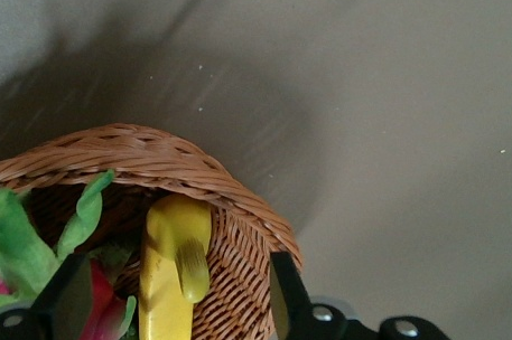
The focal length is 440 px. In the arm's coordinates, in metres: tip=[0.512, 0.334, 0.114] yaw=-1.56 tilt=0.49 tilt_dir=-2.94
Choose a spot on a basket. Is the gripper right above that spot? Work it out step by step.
Basket: at (155, 163)
Going straight down, the gripper lands at: (173, 176)
Offset right in the picture ≈ -0.008 m
Offset up in the picture ≈ 0.007 m
Picture right, in the arm's axes = (cos(yaw), sin(yaw)) = (cos(-1.56), sin(-1.56)) = (0.011, -1.000)
Picture up, in the arm's axes = (-sin(yaw), cos(yaw)) = (1.000, 0.011)
Move = offset right * picture right + offset up * picture up = -0.008 * (0.011, -1.000) + 0.007 * (1.000, 0.011) = (0.007, 0.008) m
New position = tip + move = (0.512, 0.334) + (0.007, 0.008) = (0.519, 0.342) m
Length of the move = sqrt(0.007^2 + 0.008^2) = 0.011 m
Lined up (within 0.02 m)? 0.011 < 0.02, so yes
